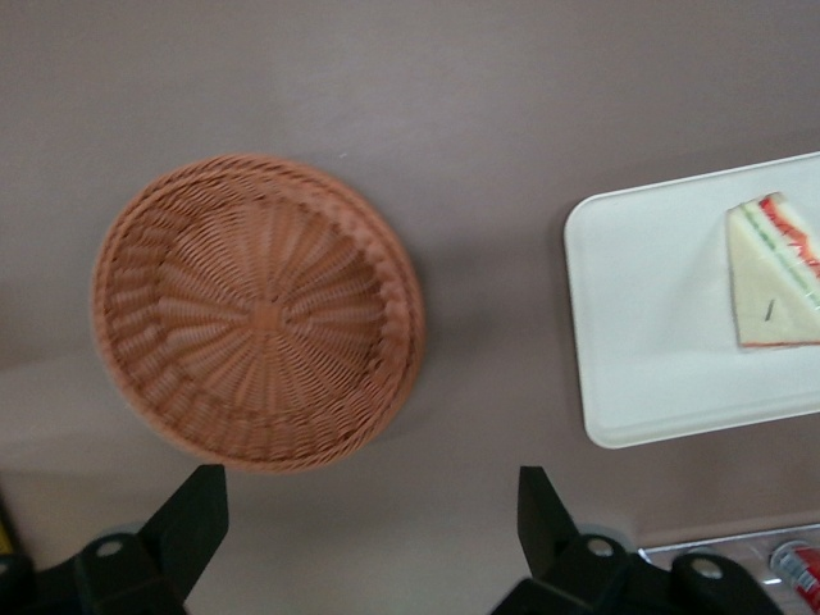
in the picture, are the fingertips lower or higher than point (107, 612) Higher.
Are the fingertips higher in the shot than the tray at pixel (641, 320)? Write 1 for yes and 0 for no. 0.
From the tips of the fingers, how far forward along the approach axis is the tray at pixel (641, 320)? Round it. 33 cm.
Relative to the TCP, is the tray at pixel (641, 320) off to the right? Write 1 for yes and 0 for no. 1
